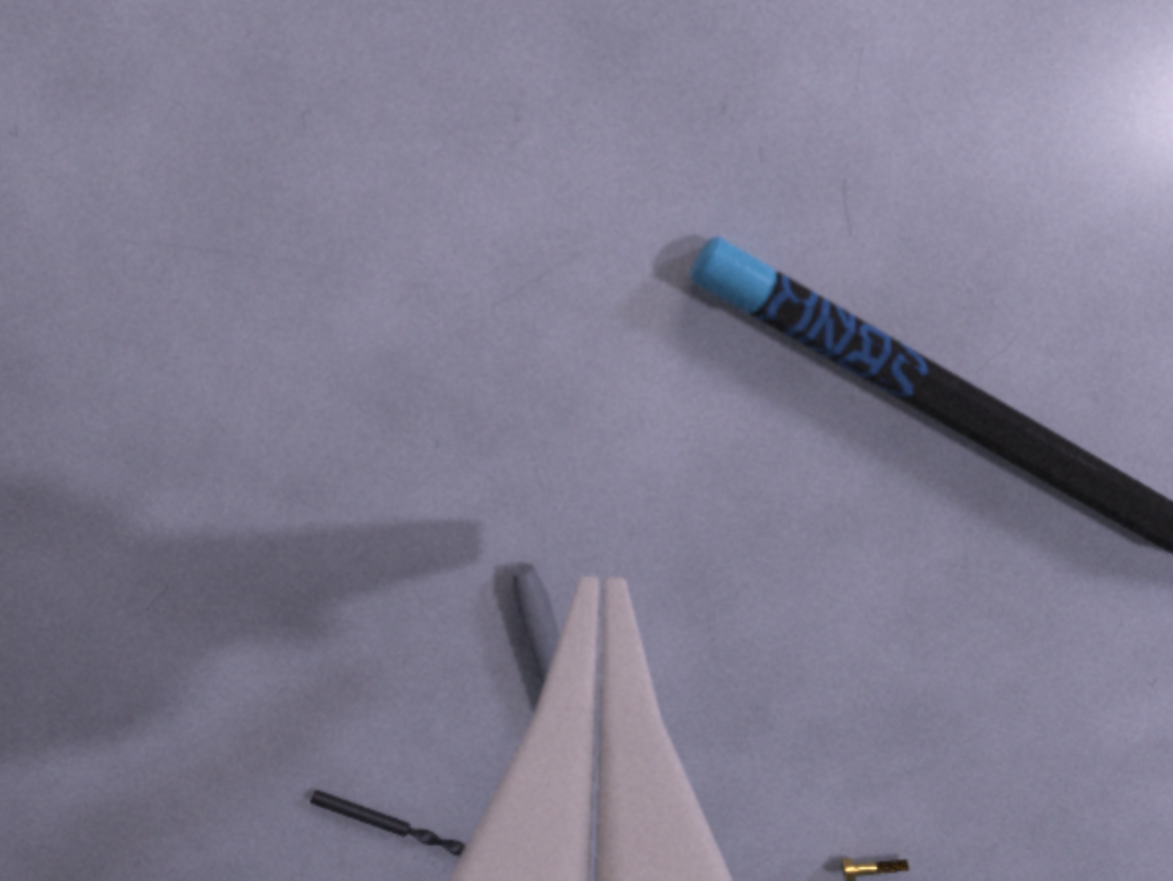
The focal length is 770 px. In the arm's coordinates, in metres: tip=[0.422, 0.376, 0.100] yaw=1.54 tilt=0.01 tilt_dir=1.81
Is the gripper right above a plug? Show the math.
Plug: at (536, 617)
Going straight down, the gripper lands at: (603, 516)
Error right in the picture: about -0.014 m
Error up in the picture: about -0.021 m
Picture right, in the arm's axes = (cos(yaw), sin(yaw)) = (cos(1.54), sin(1.54)) = (0.031, 1.000)
Picture up, in the arm's axes = (-sin(yaw), cos(yaw)) = (-1.000, 0.031)
Move = error right * picture right + error up * picture up = -0.014 * (0.031, 1.000) + (-0.021) * (-1.000, 0.031) = (0.021, -0.015) m
Target = tip + move = (0.422, 0.376) + (0.021, -0.015) = (0.443, 0.361) m
Length of the move = sqrt(0.021^2 + (-0.015)^2) = 0.026 m
Lined up (within 0.02 m)? 0.026 >= 0.02, so no
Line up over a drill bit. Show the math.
Drill bit: at (384, 820)
Going straight down, the gripper lands at: (603, 516)
Error right in the picture: about -0.053 m
Error up in the picture: about -0.089 m
Picture right, in the arm's axes = (cos(yaw), sin(yaw)) = (cos(1.54), sin(1.54)) = (0.031, 1.000)
Picture up, in the arm's axes = (-sin(yaw), cos(yaw)) = (-1.000, 0.031)
Move = error right * picture right + error up * picture up = -0.053 * (0.031, 1.000) + (-0.089) * (-1.000, 0.031) = (0.087, -0.056) m
Target = tip + move = (0.422, 0.376) + (0.087, -0.056) = (0.509, 0.320) m
Length of the move = sqrt(0.087^2 + (-0.056)^2) = 0.103 m
Lined up before the move (within 0.02 m)? 0.103 >= 0.02, so no
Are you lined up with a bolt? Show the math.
Bolt: at (871, 868)
Going straight down, the gripper lands at: (603, 516)
Error right in the picture: about 0.074 m
Error up in the picture: about -0.100 m
Picture right, in the arm's axes = (cos(yaw), sin(yaw)) = (cos(1.54), sin(1.54)) = (0.031, 1.000)
Picture up, in the arm's axes = (-sin(yaw), cos(yaw)) = (-1.000, 0.031)
Move = error right * picture right + error up * picture up = 0.074 * (0.031, 1.000) + (-0.100) * (-1.000, 0.031) = (0.102, 0.071) m
Target = tip + move = (0.422, 0.376) + (0.102, 0.071) = (0.524, 0.447) m
Length of the move = sqrt(0.102^2 + 0.071^2) = 0.124 m
Lined up (within 0.02 m)? 0.124 >= 0.02, so no
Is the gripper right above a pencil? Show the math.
Pencil: at (952, 401)
Going straight down, the gripper lands at: (603, 516)
Error right in the picture: about 0.068 m
Error up in the picture: about 0.032 m
Picture right, in the arm's axes = (cos(yaw), sin(yaw)) = (cos(1.54), sin(1.54)) = (0.031, 1.000)
Picture up, in the arm's axes = (-sin(yaw), cos(yaw)) = (-1.000, 0.031)
Move = error right * picture right + error up * picture up = 0.068 * (0.031, 1.000) + 0.032 * (-1.000, 0.031) = (-0.030, 0.069) m
Target = tip + move = (0.422, 0.376) + (-0.030, 0.069) = (0.392, 0.445) m
Length of the move = sqrt((-0.030)^2 + 0.069^2) = 0.075 m
Lined up (within 0.02 m)? 0.075 >= 0.02, so no
